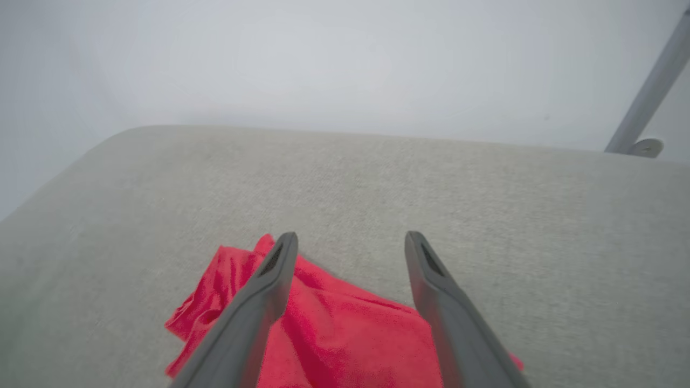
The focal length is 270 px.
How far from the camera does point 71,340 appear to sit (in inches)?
9.52

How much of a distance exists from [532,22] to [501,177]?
247 millimetres

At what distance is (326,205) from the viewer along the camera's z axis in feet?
0.940

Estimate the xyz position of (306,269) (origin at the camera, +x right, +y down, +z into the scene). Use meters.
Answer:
(-0.031, 0.065, 0.227)

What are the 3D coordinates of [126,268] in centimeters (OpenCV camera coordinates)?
(-23.1, 8.0, 28.0)

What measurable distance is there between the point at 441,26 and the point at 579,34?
7.22 inches

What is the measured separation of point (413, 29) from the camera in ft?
1.342

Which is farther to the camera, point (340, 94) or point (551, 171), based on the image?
point (340, 94)

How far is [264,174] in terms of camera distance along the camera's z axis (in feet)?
1.133

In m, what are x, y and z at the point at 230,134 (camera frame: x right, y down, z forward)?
(-0.189, -0.100, 0.449)

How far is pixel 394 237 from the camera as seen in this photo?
0.246m

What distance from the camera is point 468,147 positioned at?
329 mm

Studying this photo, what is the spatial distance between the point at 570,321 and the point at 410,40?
16.42 inches

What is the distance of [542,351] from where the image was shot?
0.559ft

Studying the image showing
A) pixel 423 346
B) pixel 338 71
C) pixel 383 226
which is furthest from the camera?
pixel 338 71

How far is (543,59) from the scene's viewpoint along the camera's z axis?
38.0cm

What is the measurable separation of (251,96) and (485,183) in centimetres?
53.1

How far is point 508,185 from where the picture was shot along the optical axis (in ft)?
0.898

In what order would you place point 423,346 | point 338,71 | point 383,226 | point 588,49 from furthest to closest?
point 338,71, point 588,49, point 383,226, point 423,346

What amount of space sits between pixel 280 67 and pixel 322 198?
1.204 ft

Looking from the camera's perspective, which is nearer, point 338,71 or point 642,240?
point 642,240

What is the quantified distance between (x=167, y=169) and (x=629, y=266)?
1.775ft
